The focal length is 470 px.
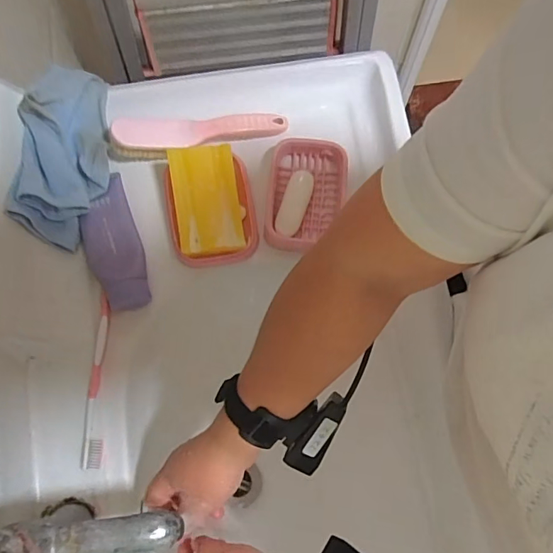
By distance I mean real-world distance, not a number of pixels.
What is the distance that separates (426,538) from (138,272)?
40.7 cm

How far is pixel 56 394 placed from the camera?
472 mm

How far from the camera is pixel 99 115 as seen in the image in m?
0.538

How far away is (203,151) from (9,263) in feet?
0.736

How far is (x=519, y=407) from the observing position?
0.224m

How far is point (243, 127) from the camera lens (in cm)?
54.2

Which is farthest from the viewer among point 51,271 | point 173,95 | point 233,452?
point 173,95

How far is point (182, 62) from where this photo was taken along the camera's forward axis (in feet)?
2.833

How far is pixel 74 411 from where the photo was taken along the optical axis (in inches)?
18.52

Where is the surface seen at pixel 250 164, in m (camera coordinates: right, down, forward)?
(-0.030, -0.128, 0.552)

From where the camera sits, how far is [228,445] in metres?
0.391

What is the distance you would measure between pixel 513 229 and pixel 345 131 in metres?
0.391

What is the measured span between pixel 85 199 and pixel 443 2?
0.873 metres

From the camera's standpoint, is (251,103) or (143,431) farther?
(251,103)

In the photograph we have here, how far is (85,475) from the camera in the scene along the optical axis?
17.84 inches

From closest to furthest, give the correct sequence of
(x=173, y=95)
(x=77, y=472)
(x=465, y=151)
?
1. (x=465, y=151)
2. (x=77, y=472)
3. (x=173, y=95)

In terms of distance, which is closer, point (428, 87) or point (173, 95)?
point (173, 95)

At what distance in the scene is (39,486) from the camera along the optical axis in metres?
0.441

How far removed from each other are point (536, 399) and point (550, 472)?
0.116ft

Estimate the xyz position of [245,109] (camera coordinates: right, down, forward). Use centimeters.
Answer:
(-3.7, -19.6, 57.2)

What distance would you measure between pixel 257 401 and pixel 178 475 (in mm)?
109

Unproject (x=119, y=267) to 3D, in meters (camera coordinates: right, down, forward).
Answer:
(-0.163, -0.009, 0.494)

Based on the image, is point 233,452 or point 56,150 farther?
point 56,150
